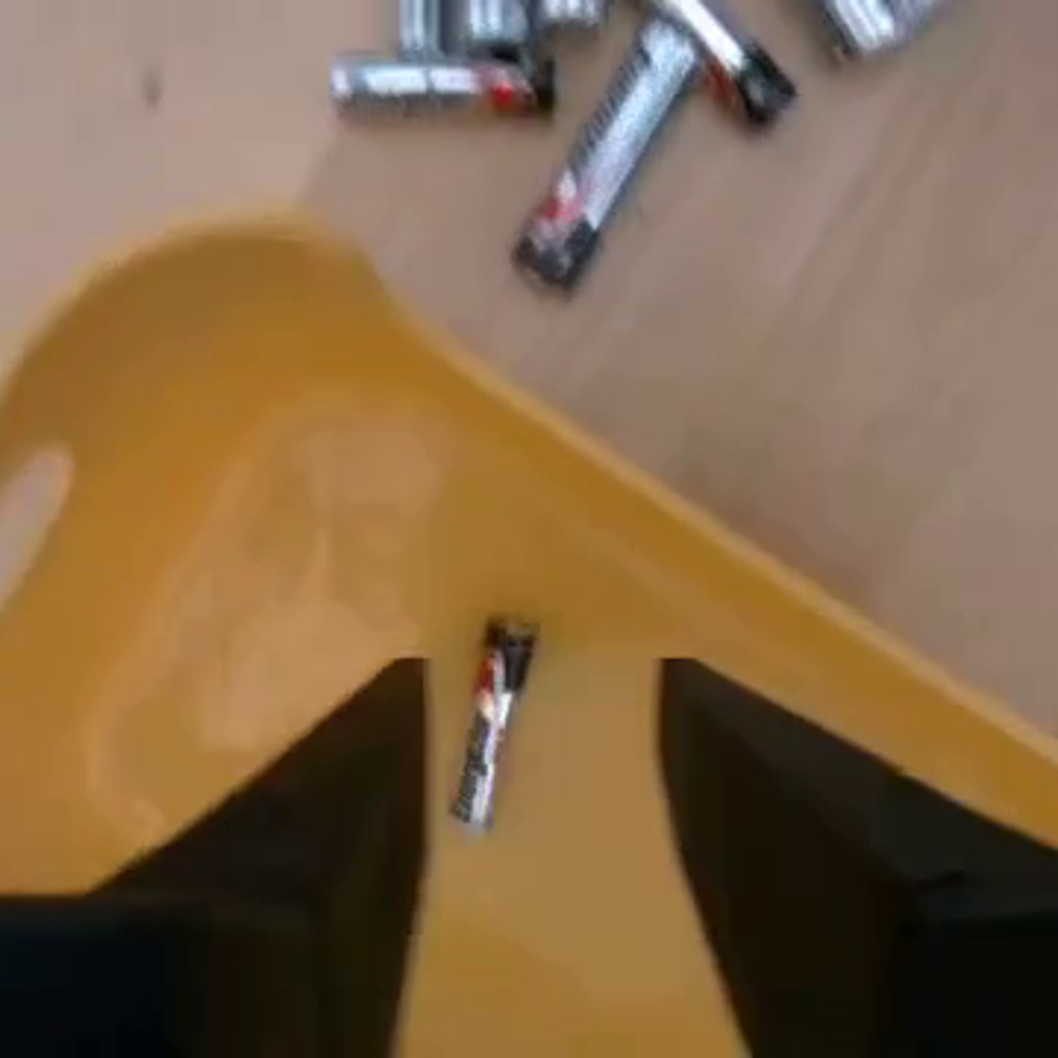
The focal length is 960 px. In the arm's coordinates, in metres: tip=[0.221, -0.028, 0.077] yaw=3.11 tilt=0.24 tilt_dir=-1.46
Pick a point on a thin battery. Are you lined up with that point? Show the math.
Thin battery: pixel (377, 86)
Going straight down, the gripper lands at: (521, 585)
Gap right in the image ≈ -0.027 m
Gap up in the image ≈ 0.097 m
Image right, in the arm's axes = (cos(yaw), sin(yaw)) = (cos(3.11), sin(3.11)) = (-1.000, 0.032)
Image up, in the arm's axes = (-sin(yaw), cos(yaw)) = (-0.032, -1.000)
Move = gap right * image right + gap up * image up = -0.027 * (-1.000, 0.032) + 0.097 * (-0.032, -1.000) = (0.024, -0.098) m
New position = tip + move = (0.221, -0.028) + (0.024, -0.098) = (0.245, -0.126) m
Distance to move = sqrt(0.024^2 + (-0.098)^2) = 0.101 m
Lined up (within 0.02 m)? 0.101 >= 0.02, so no
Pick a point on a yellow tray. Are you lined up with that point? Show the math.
Yellow tray: pixel (333, 498)
Going straight down, the gripper lands at: (521, 585)
Gap right in the image ≈ -0.039 m
Gap up in the image ≈ 0.018 m
Image right, in the arm's axes = (cos(yaw), sin(yaw)) = (cos(3.11), sin(3.11)) = (-1.000, 0.032)
Image up, in the arm's axes = (-sin(yaw), cos(yaw)) = (-0.032, -1.000)
Move = gap right * image right + gap up * image up = -0.039 * (-1.000, 0.032) + 0.018 * (-0.032, -1.000) = (0.038, -0.019) m
New position = tip + move = (0.221, -0.028) + (0.038, -0.019) = (0.259, -0.047) m
Distance to move = sqrt(0.038^2 + (-0.019)^2) = 0.042 m
Lined up (within 0.02 m)? 0.042 >= 0.02, so no
